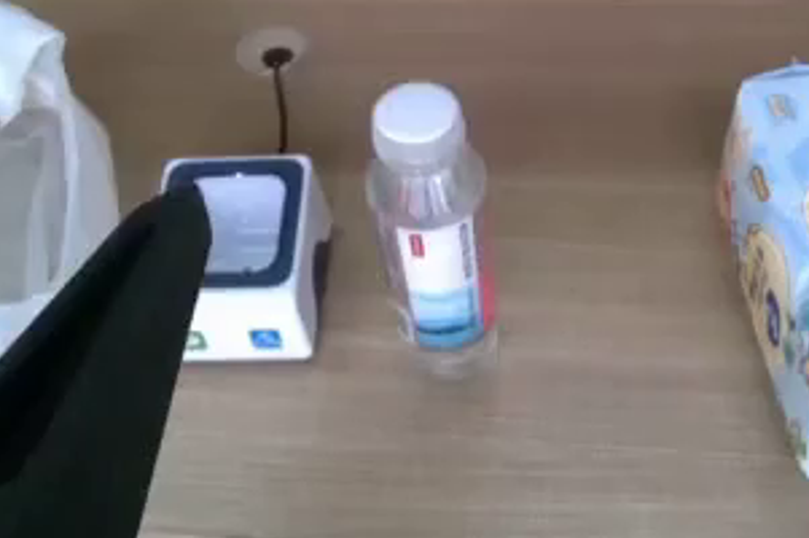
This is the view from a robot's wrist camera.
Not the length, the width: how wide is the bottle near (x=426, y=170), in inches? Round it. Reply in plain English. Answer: Just about 2 inches.
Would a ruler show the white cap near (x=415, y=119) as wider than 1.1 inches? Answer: yes
